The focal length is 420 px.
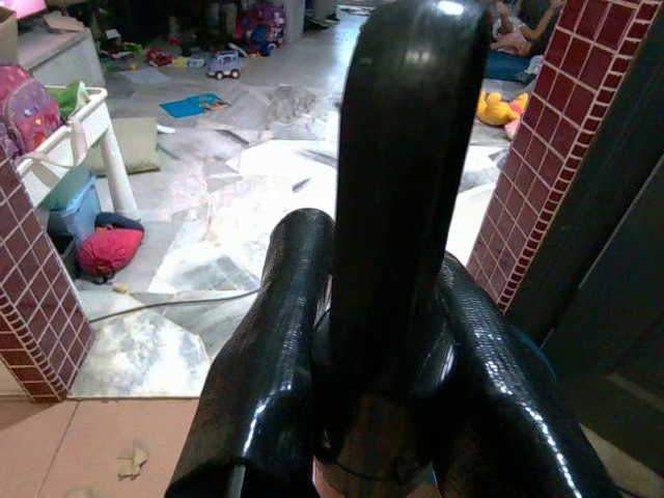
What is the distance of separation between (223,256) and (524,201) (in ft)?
2.780

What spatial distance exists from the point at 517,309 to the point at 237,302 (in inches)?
26.91

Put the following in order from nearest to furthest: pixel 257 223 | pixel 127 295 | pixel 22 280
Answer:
pixel 22 280
pixel 127 295
pixel 257 223

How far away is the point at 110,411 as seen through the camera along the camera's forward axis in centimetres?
86.4

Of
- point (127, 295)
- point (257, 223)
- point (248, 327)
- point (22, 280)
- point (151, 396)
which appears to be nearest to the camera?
point (248, 327)

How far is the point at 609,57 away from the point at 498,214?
0.338 metres

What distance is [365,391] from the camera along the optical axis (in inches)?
2.37

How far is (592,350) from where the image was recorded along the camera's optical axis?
2.626ft

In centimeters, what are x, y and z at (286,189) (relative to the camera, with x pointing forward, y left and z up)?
(155.9, 17.1, 20.7)

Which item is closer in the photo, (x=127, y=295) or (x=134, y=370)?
(x=134, y=370)

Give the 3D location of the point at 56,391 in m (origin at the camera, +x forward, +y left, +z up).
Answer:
(0.856, 0.564, -0.300)

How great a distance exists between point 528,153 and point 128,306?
0.987 metres

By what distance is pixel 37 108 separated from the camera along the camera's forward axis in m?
0.883

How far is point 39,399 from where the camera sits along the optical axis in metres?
0.866

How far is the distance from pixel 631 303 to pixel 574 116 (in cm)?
34.9

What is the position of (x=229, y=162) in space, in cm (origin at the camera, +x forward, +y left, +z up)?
(169.5, 41.5, 33.4)

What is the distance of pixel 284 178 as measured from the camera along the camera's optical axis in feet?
5.306

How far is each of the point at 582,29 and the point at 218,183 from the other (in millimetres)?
1251

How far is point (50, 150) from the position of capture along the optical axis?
89.9 cm

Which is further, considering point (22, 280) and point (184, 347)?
point (184, 347)

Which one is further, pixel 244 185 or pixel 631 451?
pixel 244 185

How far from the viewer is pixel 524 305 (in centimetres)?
80.2

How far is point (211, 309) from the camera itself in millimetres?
1090
